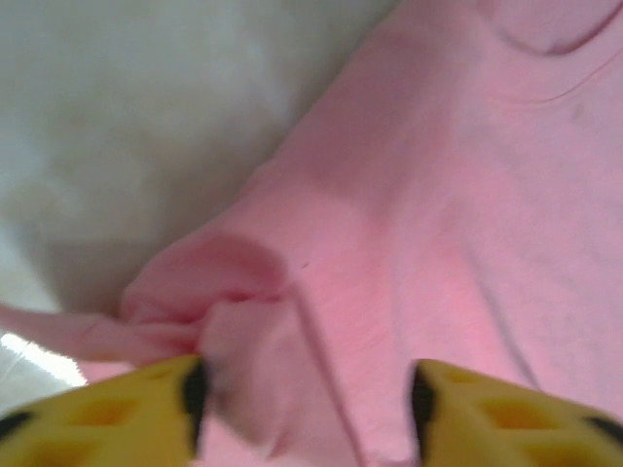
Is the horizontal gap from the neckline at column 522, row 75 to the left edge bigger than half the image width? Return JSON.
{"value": "yes"}

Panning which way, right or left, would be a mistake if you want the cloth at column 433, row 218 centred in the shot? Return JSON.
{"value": "left"}

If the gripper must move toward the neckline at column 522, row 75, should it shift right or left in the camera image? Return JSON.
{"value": "right"}

